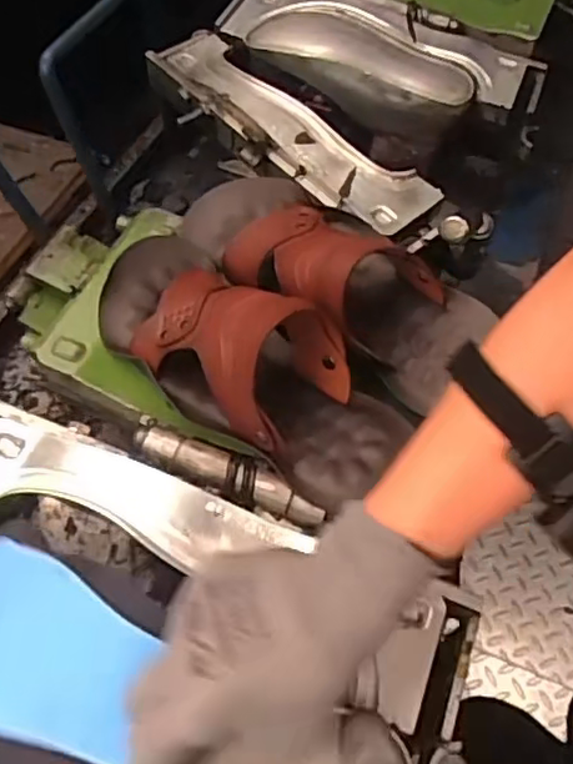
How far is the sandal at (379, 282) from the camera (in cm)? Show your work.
Endpoints: (195, 201), (445, 391)
Actual size ≈ 24.3 cm
Size in the image = √((445 - 195)² + (391 - 201)²) = 314 px
Focal length ≈ 730 px
Depth = focal length × actual size / size in the image = 730 × 24.3 / 314 = 56.5 cm
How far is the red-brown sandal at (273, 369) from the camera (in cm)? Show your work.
Endpoints: (113, 265), (395, 458)
Actual size ≈ 24.1 cm
Size in the image = √((395 - 113)² + (458 - 265)²) = 342 px
Depth = focal length × actual size / size in the image = 730 × 24.1 / 342 = 51.4 cm
